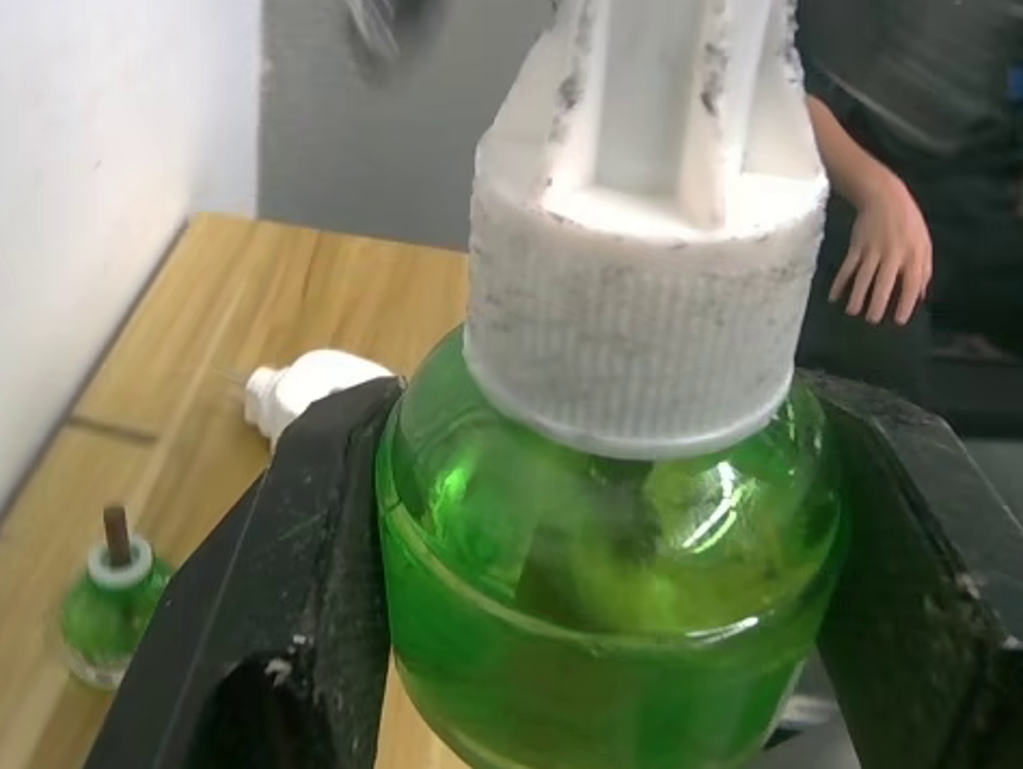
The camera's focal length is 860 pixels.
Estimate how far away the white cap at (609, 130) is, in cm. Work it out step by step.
Physical size: about 2.3 cm
Edge pixels: (494, 124), (813, 142)
Size in the image = sqrt((813 - 494)^2 + (142 - 124)^2) = 320 px
Distance = focal length * physical size / size in the image = 860 * 2.3 / 320 = 6.2 cm
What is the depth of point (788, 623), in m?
0.069
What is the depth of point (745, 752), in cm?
7.8
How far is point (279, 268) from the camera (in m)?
0.560
